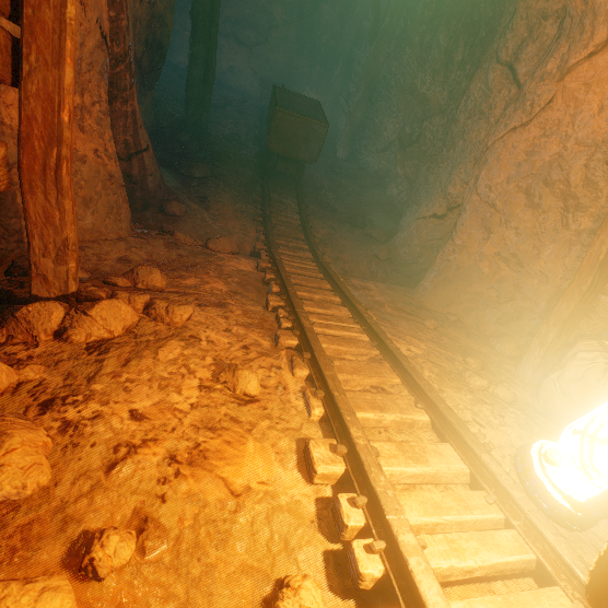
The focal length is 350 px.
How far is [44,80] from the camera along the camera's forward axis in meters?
1.93

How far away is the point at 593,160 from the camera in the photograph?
3.64 m

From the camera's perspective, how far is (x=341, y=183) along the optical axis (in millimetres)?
8779

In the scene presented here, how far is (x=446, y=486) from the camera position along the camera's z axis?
1.88 meters

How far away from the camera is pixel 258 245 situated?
5.24m

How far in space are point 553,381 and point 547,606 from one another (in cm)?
212

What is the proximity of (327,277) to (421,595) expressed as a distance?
3.84m

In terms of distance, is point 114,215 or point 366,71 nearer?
point 114,215

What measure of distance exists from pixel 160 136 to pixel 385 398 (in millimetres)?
7562

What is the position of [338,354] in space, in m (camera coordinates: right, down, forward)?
(0.29, 0.43, 2.88)

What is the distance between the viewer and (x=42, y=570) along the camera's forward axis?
3.66 ft

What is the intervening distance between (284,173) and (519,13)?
4.38 metres

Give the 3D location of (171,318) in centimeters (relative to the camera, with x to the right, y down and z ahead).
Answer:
(-89, 10, 240)

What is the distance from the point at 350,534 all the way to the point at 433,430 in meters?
1.04

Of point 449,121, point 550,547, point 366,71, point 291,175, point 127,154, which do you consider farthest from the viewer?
point 366,71

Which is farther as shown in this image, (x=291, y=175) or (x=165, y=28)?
(x=291, y=175)

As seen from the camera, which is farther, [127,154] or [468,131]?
[468,131]

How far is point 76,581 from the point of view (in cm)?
113

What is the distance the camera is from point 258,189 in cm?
705

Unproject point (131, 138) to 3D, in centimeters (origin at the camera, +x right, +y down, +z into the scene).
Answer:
(-220, -212, 470)

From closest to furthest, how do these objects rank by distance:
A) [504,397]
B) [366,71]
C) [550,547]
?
1. [550,547]
2. [504,397]
3. [366,71]

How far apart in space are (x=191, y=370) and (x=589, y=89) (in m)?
4.94

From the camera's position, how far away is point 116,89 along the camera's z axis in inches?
165
